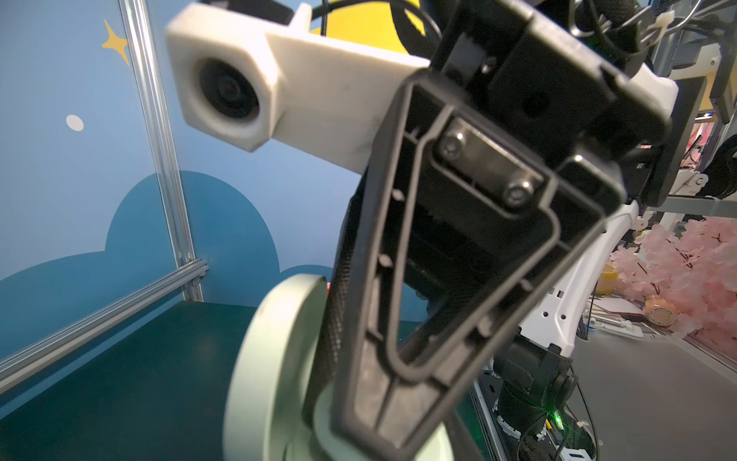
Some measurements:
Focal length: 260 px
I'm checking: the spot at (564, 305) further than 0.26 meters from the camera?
yes
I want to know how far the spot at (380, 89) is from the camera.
The spot at (380, 89) has a depth from the camera of 0.088 meters.
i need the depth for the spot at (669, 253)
From where the picture was taken, the spot at (669, 253) is about 0.684 meters away.
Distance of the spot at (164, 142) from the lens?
The depth at the spot at (164, 142) is 0.562 meters.
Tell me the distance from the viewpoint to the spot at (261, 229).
The spot at (261, 229) has a depth from the camera of 0.624 meters.
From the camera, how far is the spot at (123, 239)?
The distance between the lens and the spot at (123, 239) is 0.523 meters.
